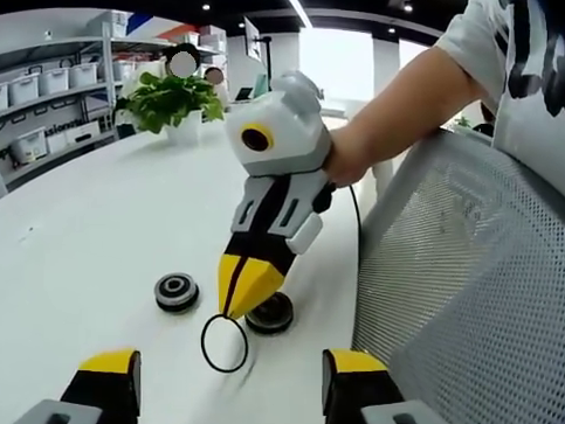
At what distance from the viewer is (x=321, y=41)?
433.0cm

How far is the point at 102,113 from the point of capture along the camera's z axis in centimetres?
215.0

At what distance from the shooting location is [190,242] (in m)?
0.307

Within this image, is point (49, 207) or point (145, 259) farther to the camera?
point (49, 207)

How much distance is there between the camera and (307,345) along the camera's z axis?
187 millimetres

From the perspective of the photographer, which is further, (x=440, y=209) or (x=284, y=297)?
(x=440, y=209)

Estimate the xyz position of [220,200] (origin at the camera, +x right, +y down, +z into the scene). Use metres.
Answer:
(-0.107, -0.021, 0.420)

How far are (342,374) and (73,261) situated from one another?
35.8 centimetres

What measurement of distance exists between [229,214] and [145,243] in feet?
0.446

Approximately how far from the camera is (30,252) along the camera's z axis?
25.1cm

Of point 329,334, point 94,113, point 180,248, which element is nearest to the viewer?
point 329,334

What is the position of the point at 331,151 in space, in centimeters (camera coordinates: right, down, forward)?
(4.8, -5.9, 23.1)

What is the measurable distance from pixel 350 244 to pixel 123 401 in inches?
12.21

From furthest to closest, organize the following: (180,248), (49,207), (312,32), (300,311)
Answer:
(312,32) → (49,207) → (180,248) → (300,311)

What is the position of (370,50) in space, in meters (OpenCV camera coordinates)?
(1.976, -3.421, 4.202)

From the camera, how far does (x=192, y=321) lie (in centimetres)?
19.8

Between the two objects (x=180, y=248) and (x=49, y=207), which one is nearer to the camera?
(x=180, y=248)

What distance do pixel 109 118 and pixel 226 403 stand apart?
3.095 meters

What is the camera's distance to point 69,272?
228 millimetres

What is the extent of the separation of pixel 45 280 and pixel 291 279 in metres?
0.329

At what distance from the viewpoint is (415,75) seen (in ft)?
0.774

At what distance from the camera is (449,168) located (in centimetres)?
23.4

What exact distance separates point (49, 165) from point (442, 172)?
2.825 m
